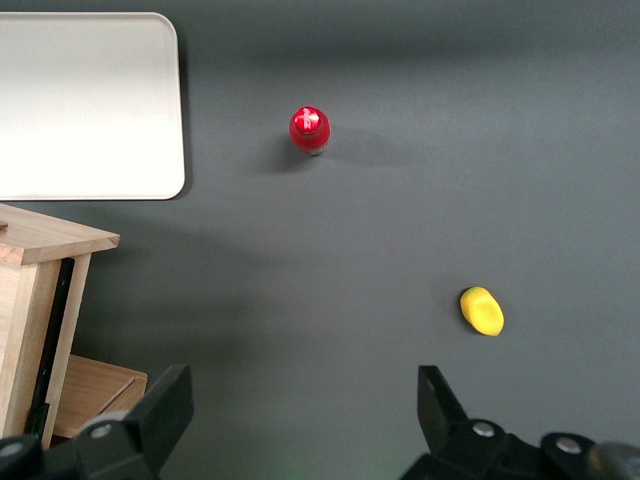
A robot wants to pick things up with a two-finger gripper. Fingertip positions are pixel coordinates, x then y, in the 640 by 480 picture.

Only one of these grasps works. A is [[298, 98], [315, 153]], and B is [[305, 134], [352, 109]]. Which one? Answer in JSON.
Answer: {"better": "A", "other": "finger_hits_object"}

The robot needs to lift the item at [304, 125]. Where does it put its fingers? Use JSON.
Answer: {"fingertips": [[285, 140], [332, 113]]}

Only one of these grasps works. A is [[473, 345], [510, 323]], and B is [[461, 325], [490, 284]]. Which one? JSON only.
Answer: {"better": "B", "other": "slips"}

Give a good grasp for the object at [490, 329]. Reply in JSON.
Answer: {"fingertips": [[459, 320], [497, 298]]}

